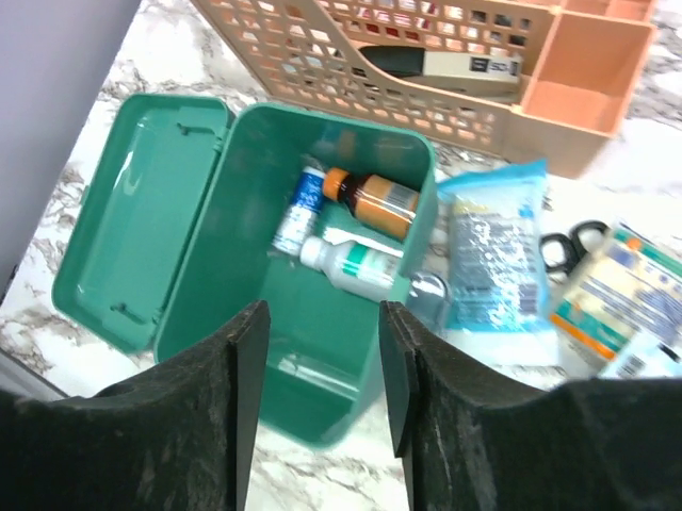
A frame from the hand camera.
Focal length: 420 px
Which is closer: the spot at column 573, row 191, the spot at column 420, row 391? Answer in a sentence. That's the spot at column 420, row 391.
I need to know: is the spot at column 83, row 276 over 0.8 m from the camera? no
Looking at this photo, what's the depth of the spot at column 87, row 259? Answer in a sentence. I'd estimate 0.405 m.
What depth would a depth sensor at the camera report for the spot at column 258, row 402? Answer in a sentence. The spot at column 258, row 402 sits about 0.128 m away.
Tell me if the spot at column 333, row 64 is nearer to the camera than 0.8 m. yes
